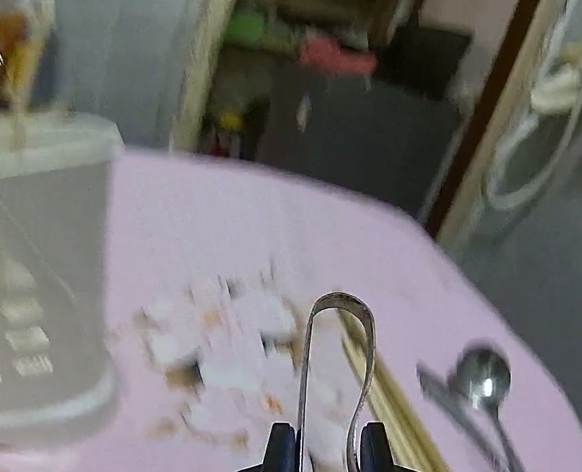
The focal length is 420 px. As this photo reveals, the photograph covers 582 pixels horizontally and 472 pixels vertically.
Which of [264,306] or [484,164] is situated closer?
[264,306]

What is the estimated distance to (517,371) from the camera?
0.295 meters

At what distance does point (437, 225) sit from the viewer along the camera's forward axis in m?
1.099

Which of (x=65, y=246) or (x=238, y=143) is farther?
(x=238, y=143)

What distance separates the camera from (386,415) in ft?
0.721

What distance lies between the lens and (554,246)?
84.3cm

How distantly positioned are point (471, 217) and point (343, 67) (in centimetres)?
103.4

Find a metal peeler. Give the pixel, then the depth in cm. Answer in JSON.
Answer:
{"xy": [334, 388], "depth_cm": 23.5}

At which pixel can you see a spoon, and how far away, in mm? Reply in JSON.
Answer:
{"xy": [483, 381], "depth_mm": 235}

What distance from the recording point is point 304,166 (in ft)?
4.178

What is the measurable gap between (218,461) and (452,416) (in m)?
0.152

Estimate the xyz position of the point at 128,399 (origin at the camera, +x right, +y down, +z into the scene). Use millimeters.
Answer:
(-83, 78, 186)

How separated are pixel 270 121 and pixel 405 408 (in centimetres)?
147.2

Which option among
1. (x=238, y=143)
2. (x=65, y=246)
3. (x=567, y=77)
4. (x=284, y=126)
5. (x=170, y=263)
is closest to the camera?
(x=65, y=246)

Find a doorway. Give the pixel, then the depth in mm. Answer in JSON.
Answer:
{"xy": [355, 43], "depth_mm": 1900}

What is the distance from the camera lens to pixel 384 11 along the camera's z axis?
6.025 feet

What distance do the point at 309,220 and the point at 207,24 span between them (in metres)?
0.507

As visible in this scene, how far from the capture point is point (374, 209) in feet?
1.774

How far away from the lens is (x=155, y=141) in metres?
0.790

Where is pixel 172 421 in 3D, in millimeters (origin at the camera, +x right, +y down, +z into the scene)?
(-59, 86, 180)
